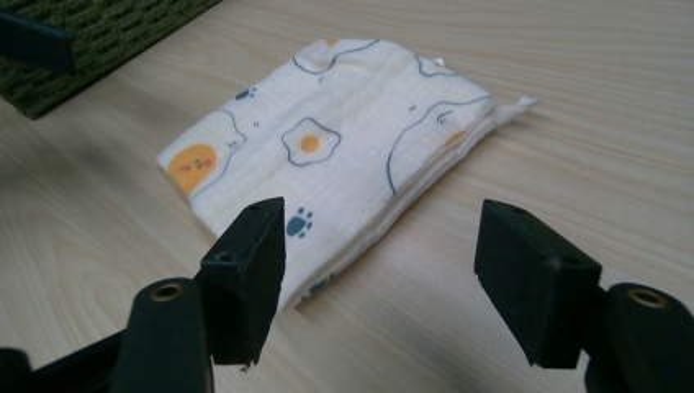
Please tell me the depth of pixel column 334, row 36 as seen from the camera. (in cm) 28.2 centimetres.
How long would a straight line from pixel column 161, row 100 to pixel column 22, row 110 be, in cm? About 11.6 centimetres.
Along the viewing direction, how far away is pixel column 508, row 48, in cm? 23.0 centimetres.
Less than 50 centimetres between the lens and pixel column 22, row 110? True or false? True.
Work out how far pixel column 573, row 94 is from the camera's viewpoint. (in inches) Somewhere near 7.7 inches.
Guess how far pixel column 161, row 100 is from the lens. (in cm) Maybe 28.0 centimetres.
